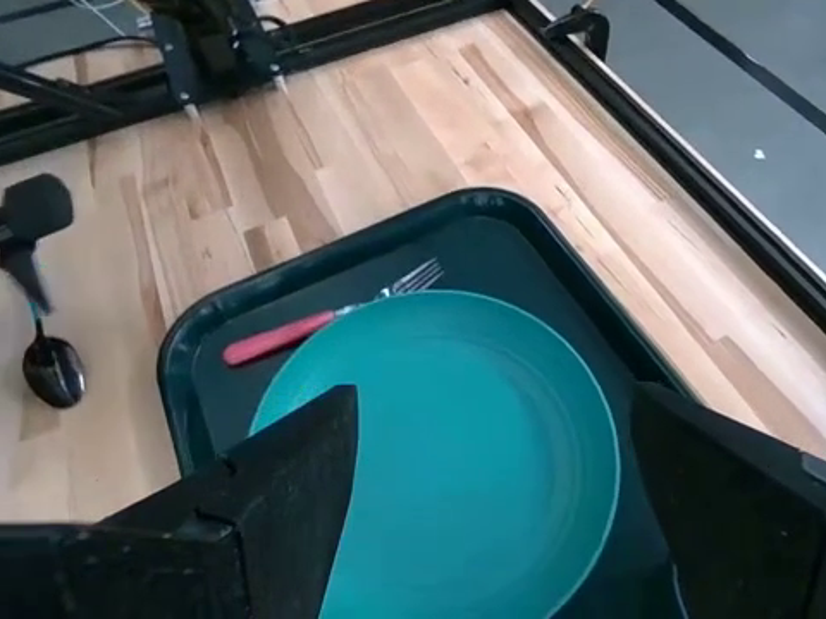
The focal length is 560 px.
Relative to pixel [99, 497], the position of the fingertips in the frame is higher.
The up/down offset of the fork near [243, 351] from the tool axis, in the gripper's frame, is 5.6 inches down.
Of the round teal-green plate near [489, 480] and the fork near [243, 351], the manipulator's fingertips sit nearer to the round teal-green plate.
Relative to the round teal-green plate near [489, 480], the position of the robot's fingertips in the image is higher.
